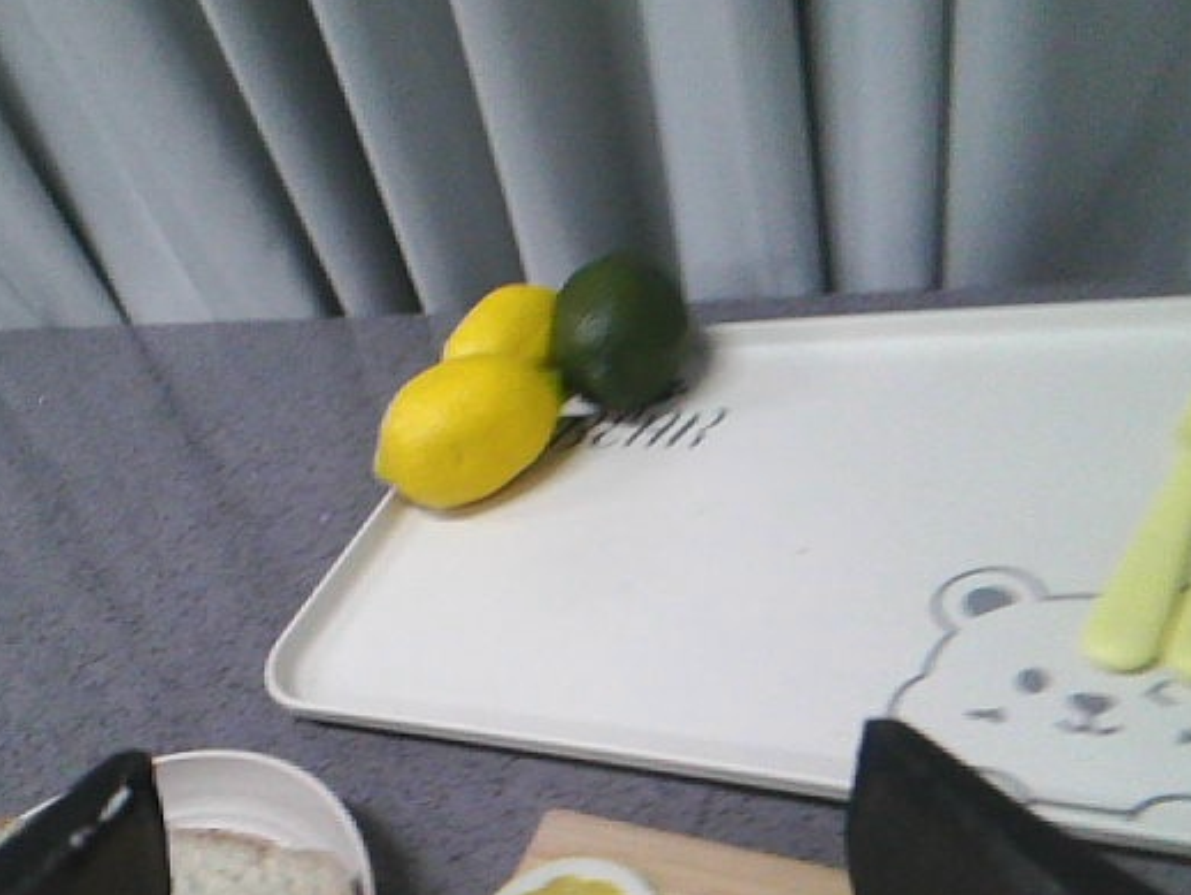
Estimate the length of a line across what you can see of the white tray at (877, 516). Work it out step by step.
True span ~ 30.8 cm
Edges: (327, 576), (1104, 576)
Span in the image = 1104 - 327 = 777 px
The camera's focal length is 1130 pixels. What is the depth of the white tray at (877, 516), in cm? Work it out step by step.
Distance from the camera = focal length * true span / span in the image = 1130 * 30.8 / 777 = 44.8 cm
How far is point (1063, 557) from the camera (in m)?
0.41
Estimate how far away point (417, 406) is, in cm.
51.5
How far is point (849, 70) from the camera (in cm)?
52.3
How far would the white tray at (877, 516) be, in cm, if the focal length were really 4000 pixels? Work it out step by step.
Distance from the camera = focal length * true span / span in the image = 4000 * 30.8 / 777 = 158.6 cm
